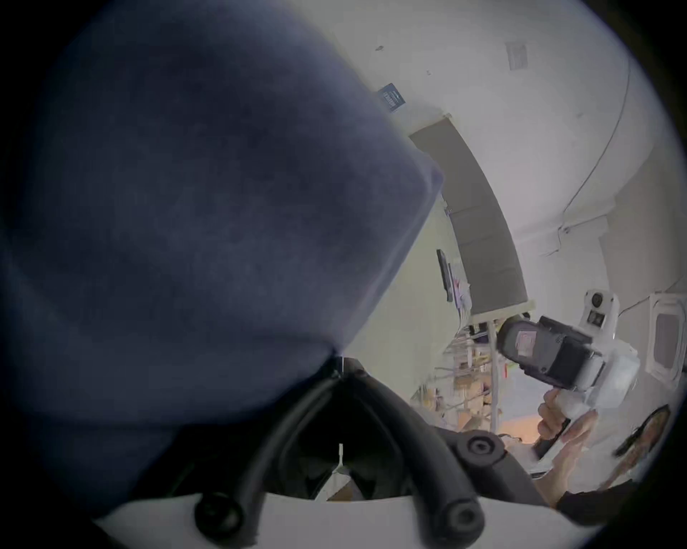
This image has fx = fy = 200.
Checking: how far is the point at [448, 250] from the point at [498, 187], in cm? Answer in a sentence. A string stretched from the point at [448, 250] to the point at [498, 187] would measure 206.6 cm.
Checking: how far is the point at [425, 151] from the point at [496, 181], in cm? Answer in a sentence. A string stretched from the point at [425, 151] to the point at [496, 181] would measure 144.8 cm.
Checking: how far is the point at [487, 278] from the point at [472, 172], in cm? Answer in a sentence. A string stretched from the point at [487, 278] to the point at [472, 172] would measure 55.4 cm.
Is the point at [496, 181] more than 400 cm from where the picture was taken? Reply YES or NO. NO
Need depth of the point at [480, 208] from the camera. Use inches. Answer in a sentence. The camera is separated from the point at [480, 208] by 31.4 in.
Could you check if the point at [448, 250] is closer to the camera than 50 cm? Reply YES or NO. NO
